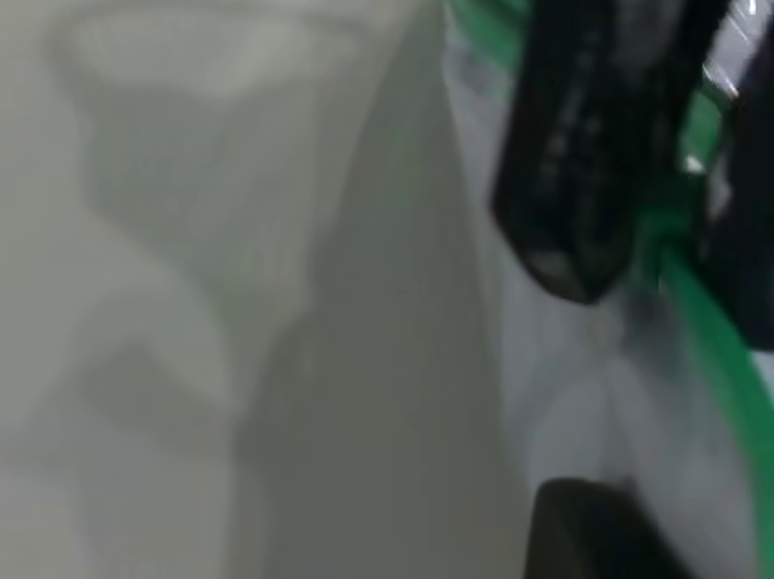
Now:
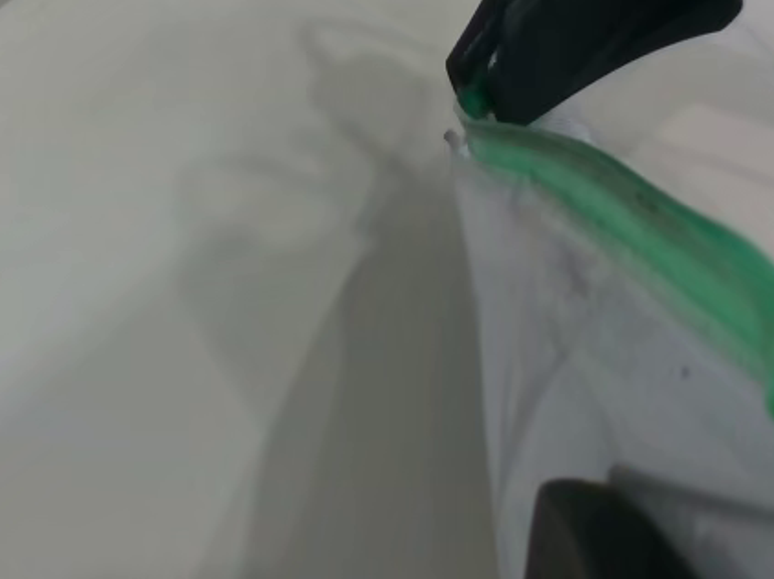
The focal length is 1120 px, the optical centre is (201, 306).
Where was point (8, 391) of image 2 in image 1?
out of view
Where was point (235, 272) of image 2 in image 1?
[11, 90]
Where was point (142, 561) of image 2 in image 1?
out of view
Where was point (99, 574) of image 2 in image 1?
out of view
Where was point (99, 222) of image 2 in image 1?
out of view
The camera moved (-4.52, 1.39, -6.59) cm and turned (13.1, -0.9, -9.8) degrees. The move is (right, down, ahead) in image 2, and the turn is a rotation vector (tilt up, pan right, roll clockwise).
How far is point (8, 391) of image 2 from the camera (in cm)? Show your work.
Match in image 1: out of view, so can't triangulate
Depth by eye: about 27.8 cm
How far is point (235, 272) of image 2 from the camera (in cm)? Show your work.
Match in image 1: (11, 90)
Lens distortion: small
Corrected for the turn = (11, 90) rotated by (-13.1, 0.9, 9.8) degrees = (50, 321)
Disparity in x = 50 - 235 = -185 px
Pixels from centre = 50 - 201 = -151 px
Depth = (focal length * move right - pixels from centre * move ahead) / disparity = (1120 * (-4.52) - (-151) * (-6.59)) / (-185) = (-5062.4 - 995.09) / (-185) = -6057.49 / (-185) = 32.7 cm
